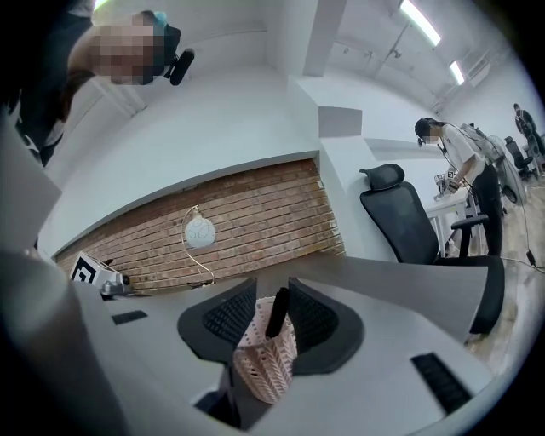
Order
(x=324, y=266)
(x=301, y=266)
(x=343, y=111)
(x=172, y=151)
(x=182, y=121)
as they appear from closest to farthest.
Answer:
(x=324, y=266) < (x=301, y=266) < (x=343, y=111) < (x=172, y=151) < (x=182, y=121)

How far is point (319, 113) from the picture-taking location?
2.248 ft

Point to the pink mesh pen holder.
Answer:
(265, 370)

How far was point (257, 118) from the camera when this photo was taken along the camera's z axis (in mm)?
881

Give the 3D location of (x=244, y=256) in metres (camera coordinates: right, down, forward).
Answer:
(-0.180, 0.266, 0.800)

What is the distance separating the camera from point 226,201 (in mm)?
874

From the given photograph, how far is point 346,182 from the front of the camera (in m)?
0.724

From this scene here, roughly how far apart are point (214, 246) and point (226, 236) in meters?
0.108

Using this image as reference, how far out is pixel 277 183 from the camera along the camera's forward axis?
3.001ft

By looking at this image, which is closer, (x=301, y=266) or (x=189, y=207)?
(x=301, y=266)

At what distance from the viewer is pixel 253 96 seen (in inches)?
37.39

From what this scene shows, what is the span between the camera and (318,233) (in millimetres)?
850

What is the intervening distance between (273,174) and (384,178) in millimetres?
735

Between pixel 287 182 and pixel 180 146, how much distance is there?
0.886 metres

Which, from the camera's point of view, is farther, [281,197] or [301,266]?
[281,197]

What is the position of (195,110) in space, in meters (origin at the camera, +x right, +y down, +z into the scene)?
(-0.727, -0.994, 0.899)

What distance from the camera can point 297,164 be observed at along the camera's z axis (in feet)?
3.132

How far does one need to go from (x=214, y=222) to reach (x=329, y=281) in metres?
0.775
